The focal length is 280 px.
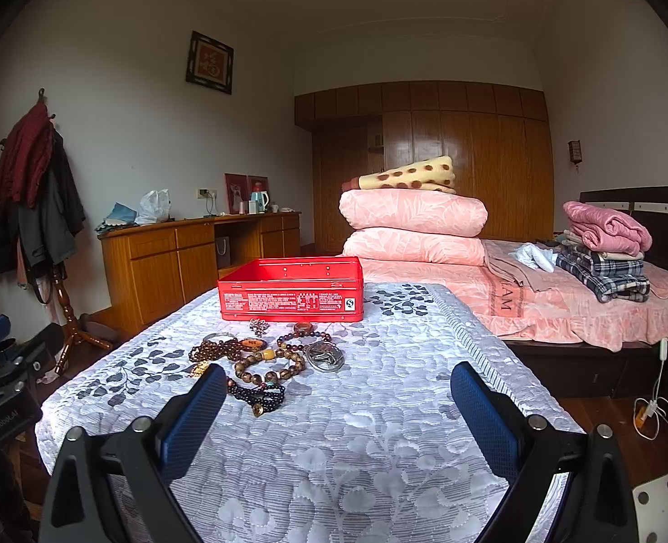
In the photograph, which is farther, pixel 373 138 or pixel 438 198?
pixel 373 138

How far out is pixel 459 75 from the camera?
2841mm

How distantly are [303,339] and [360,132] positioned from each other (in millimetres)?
4286

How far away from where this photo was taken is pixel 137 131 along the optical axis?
5.308 ft

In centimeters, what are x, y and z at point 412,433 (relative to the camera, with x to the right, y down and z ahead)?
(6.4, 13.2, 19.4)

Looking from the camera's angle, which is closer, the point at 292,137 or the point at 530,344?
the point at 530,344

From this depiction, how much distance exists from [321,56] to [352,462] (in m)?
4.841

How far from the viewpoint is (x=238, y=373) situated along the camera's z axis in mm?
291

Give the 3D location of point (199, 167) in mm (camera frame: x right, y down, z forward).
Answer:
(-1298, -1016, 2336)

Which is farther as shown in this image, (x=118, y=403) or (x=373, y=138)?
(x=373, y=138)

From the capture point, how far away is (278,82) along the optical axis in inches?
130.26

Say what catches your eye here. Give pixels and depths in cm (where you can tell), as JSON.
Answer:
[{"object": "open red tin box", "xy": [291, 290], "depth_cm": 43.6}, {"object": "tan bead bracelet", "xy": [271, 366]}, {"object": "white quilted table cover", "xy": [360, 453], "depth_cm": 17.7}, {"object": "dark brown bead bracelet", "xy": [216, 351]}, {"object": "black bead bracelet", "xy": [257, 393]}]

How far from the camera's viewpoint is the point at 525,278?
0.846 meters

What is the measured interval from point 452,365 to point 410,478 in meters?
0.179

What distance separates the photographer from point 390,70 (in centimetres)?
317.1

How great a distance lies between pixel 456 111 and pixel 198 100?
309.6 centimetres

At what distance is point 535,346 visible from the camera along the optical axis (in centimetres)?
76.9

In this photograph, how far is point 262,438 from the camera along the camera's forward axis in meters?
0.194
